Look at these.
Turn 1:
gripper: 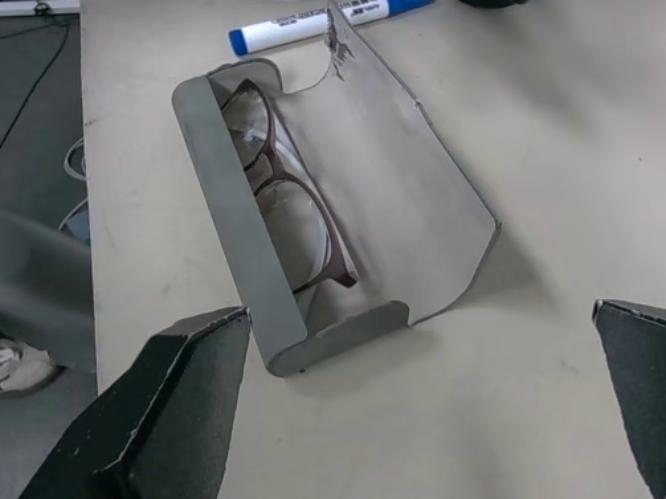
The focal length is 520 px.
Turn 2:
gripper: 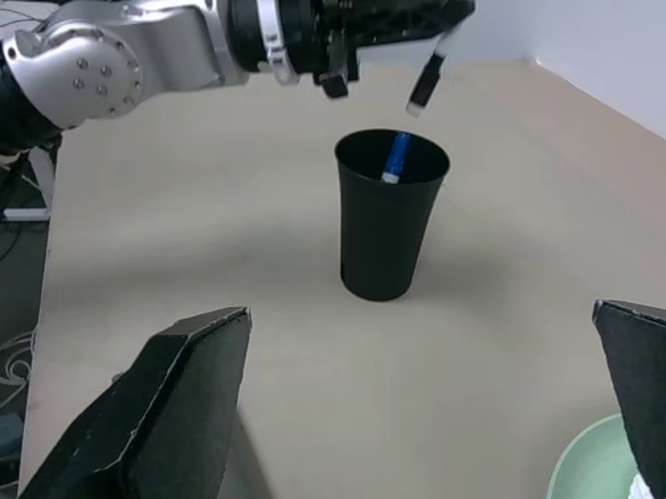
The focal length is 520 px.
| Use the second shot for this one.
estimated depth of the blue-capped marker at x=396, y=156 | 36.4 centimeters |
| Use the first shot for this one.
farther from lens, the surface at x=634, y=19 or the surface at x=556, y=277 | the surface at x=634, y=19 |
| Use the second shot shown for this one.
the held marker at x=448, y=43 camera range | 29.1 centimeters |
